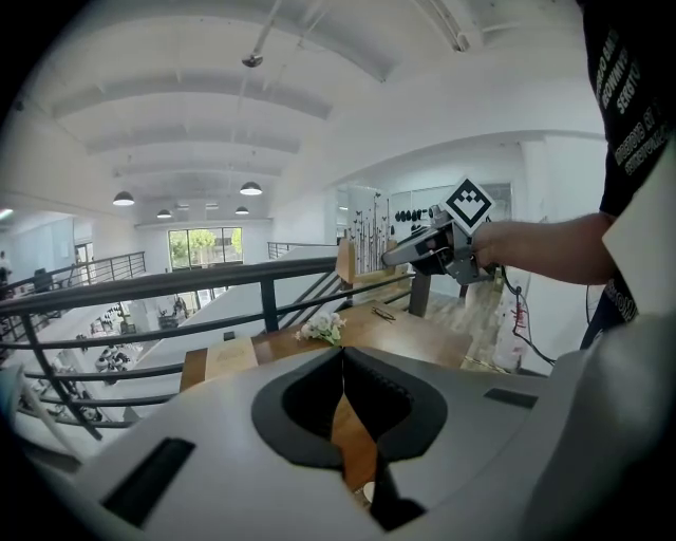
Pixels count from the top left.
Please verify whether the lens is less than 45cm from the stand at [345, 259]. Yep.
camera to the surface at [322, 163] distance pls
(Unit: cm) 292.0cm.
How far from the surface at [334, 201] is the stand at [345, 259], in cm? 361.2cm.
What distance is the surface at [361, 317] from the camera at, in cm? 77.1cm.
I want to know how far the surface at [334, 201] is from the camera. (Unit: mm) 3502mm.
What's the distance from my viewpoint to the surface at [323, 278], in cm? 251.9cm.
